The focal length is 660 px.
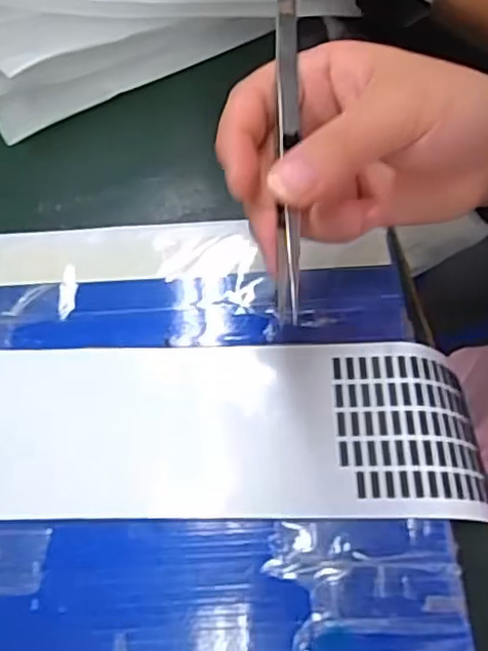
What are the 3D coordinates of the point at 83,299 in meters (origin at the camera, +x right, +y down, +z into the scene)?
(-0.073, -0.013, 0.301)

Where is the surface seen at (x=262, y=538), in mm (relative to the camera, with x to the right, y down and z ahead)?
(7, 72, 252)

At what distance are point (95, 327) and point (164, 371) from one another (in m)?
0.039

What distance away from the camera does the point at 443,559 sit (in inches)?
9.70

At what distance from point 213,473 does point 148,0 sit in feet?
0.805

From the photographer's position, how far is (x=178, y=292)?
0.985 ft

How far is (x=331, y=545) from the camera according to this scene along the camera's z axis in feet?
0.821

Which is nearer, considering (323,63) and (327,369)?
(323,63)

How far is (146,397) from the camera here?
274 mm

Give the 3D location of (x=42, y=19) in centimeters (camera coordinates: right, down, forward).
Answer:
(-11.0, -16.6, 33.4)

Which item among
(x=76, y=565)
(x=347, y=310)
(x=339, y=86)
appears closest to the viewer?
(x=339, y=86)

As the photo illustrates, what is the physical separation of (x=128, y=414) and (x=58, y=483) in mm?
35

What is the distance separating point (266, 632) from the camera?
24.0 centimetres

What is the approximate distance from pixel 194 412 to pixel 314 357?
0.174 feet

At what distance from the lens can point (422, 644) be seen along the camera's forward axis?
23.7cm

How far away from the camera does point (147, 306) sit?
29.7 centimetres

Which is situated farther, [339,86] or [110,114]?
[110,114]

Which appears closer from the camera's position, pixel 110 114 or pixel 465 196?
pixel 465 196

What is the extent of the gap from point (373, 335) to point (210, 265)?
0.080 meters

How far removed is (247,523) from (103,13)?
10.46 inches

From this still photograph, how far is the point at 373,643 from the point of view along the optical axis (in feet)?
0.780

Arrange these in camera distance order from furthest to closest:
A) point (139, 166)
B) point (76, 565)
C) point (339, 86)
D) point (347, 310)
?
point (139, 166)
point (347, 310)
point (76, 565)
point (339, 86)

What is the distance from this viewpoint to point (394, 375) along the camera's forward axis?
273 millimetres
